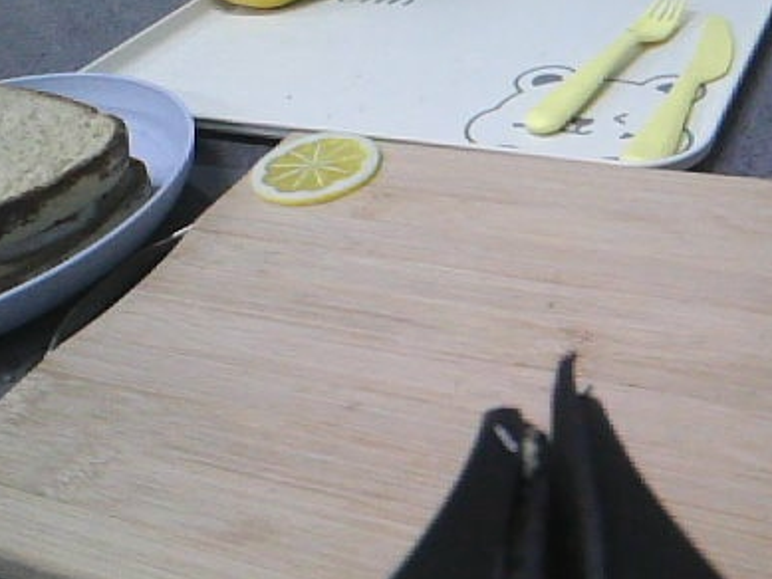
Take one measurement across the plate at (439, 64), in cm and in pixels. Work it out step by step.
Actual span ≈ 37.8 cm
Edges: (132, 39), (749, 60)
Span in the image = sqrt((749 - 132)^2 + (60 - 39)^2) = 617 px
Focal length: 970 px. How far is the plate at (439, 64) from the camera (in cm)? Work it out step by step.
Depth = focal length * actual span / span in the image = 970 * 37.8 / 617 = 59.4 cm
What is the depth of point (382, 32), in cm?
61.0
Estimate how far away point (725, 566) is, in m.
0.256
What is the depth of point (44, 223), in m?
0.391
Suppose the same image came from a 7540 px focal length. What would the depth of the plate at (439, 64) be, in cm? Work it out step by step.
Depth = focal length * actual span / span in the image = 7540 * 37.8 / 617 = 461.9 cm
